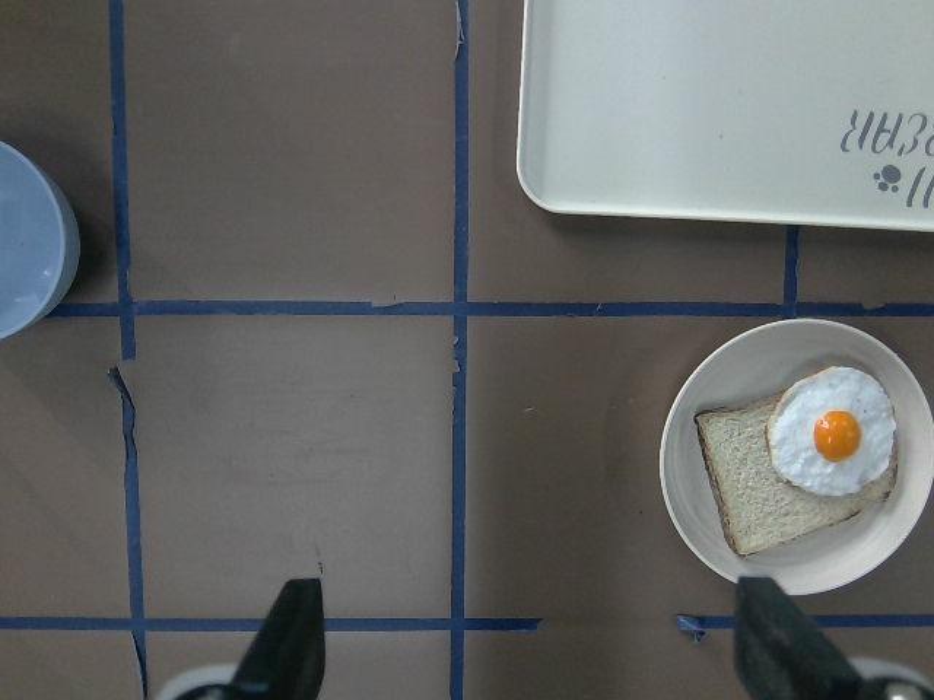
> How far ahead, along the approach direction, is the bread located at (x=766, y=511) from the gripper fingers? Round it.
~32 cm.
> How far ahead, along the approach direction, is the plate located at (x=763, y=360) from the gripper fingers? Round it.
~33 cm.
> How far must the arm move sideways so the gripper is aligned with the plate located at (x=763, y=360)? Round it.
20 cm right.
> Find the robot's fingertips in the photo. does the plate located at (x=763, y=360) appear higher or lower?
Higher.
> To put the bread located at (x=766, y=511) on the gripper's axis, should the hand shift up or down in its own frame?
Down.
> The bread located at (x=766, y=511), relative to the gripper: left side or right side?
Right.
